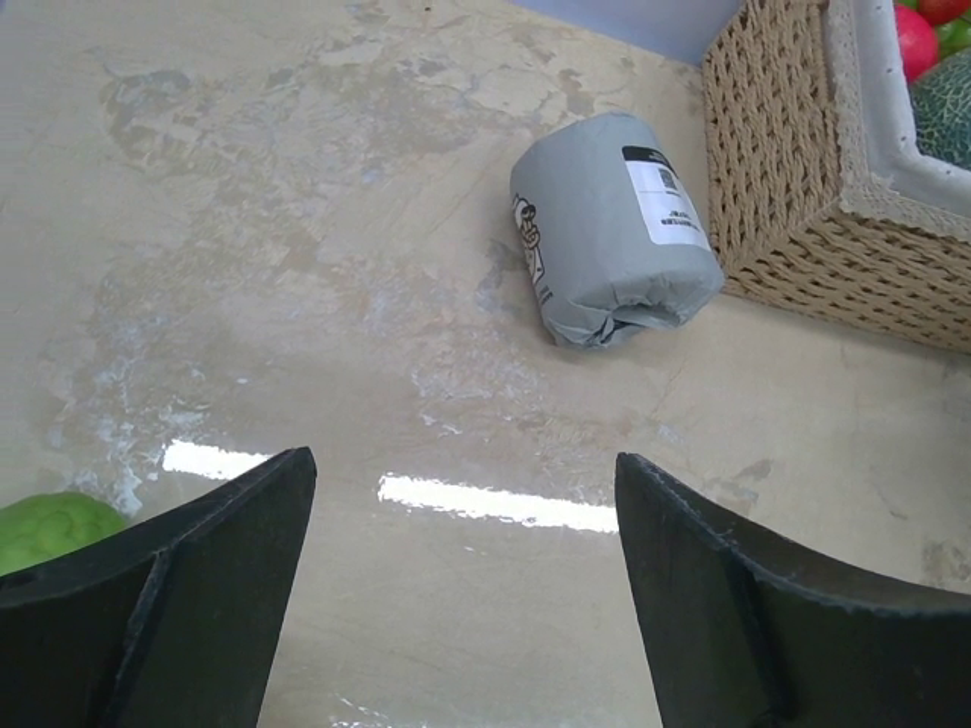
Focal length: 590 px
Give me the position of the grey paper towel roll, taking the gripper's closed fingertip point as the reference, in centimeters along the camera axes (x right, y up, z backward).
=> [8.1, 8.6, -19.0]
